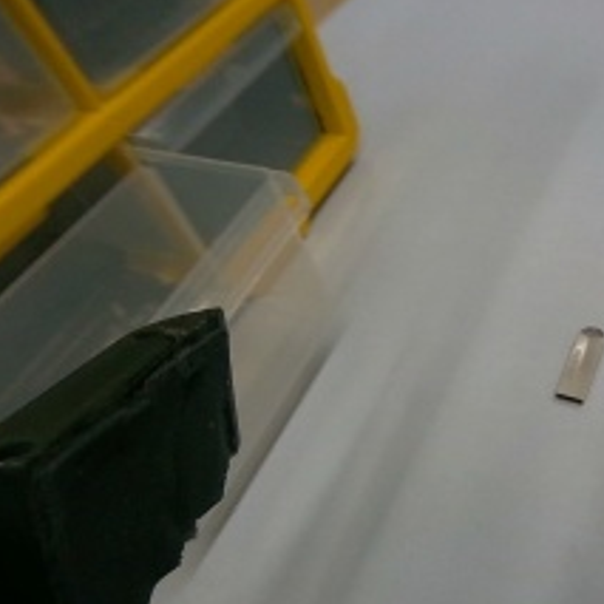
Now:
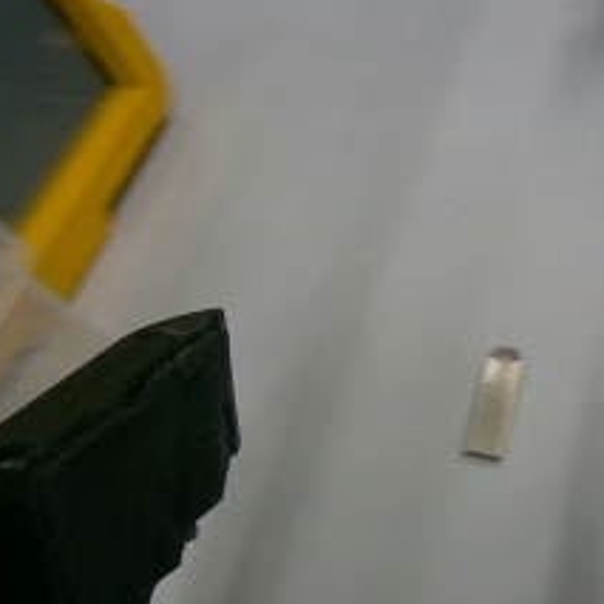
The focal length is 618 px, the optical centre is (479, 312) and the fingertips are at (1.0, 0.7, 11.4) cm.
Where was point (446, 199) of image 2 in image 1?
[556, 226]
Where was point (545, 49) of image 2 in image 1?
out of view
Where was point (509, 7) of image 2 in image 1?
out of view
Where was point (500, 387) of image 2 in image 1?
[586, 354]
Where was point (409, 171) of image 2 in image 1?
[529, 205]
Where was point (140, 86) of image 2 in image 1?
[342, 134]
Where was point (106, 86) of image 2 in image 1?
[321, 133]
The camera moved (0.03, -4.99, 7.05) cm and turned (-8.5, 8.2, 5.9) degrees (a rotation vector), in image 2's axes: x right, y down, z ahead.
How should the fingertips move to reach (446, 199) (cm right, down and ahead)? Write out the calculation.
Same point in image 1: (556, 226)
Lens distortion: small
Without the rotation = (556, 226) rotated by (8.5, -8.2, -5.9) degrees = (454, 128)
Parallax in y = 128 - 199 = -71 px
Pixels from centre = 128 - 312 = -184 px
Depth = (focal length * move down - pixels from centre * move ahead) / parallax = (618 * (-4.99) - (-184) * 7.05) / (-71) = (-3083.82 - (-1297.2)) / (-71) = -1786.62 / (-71) = 25.2 cm
Right of the camera = (x - centre x) * depth / focal length = (446 - 479) * 25.2 / 618 = -1.3 cm
Down from the camera = (y - centre y) * depth / focal length = (199 - 312) * 25.2 / 618 = -4.6 cm
From the fingertips = (right, down, depth) - fingertips = (-1.3, -4.6, 25.2) - (1.0, 0.7, 11.4) = (-2.3, -5.3, 13.8) cm
Between the fingers? no
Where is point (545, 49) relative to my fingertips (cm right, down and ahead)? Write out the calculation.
Same point in image 1: out of view, so can't triangulate
Depth by eye: about 28.9 cm
Right of the camera = (x - centre x) * depth / focal length = (545 - 479) * 28.9 / 618 = 3.1 cm
Down from the camera = (y - centre y) * depth / focal length = (49 - 312) * 28.9 / 618 = -12.3 cm
From the fingertips = (right, down, depth) - fingertips = (3.1, -12.3, 28.9) - (1.0, 0.7, 11.4) = (2.1, -13.0, 17.5) cm
Between the fingers? no
